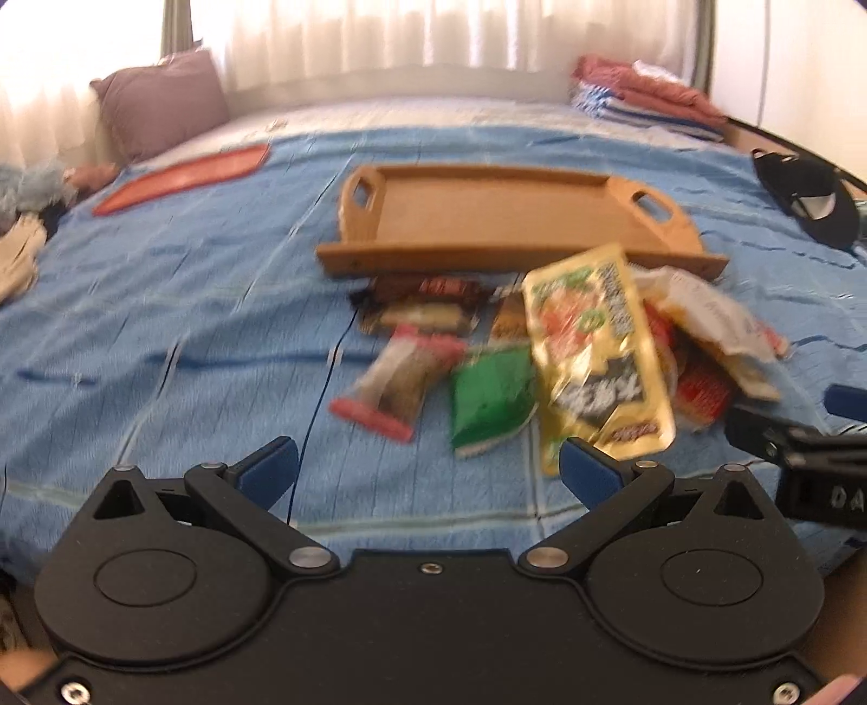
the green packet at column 495, row 380 distance from lens (meters) = 0.198
the green packet at column 495, row 380 aperture needed (meters) = 0.042
the wooden tray at column 450, row 216 observed depth (meters) = 0.393
